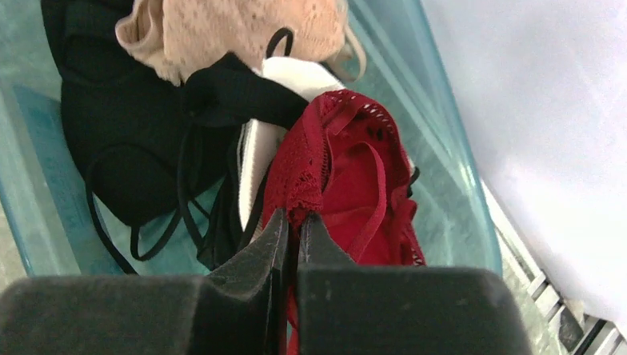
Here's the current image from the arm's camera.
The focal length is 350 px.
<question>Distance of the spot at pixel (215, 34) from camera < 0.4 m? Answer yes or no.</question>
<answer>Yes.</answer>
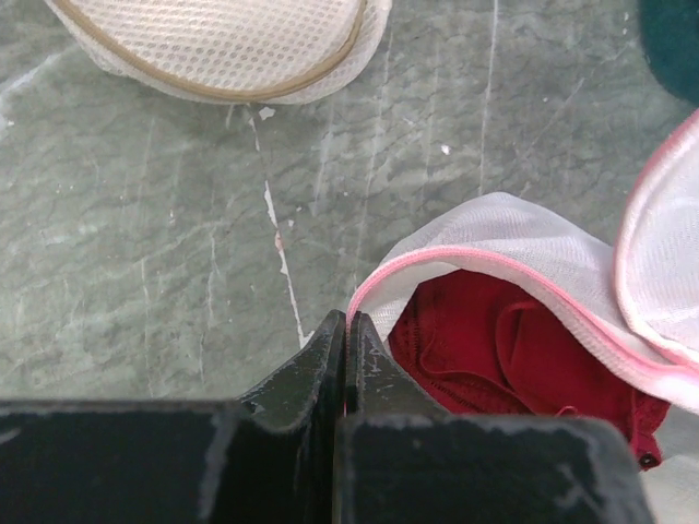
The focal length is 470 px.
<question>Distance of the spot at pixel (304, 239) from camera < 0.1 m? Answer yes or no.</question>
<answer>No.</answer>
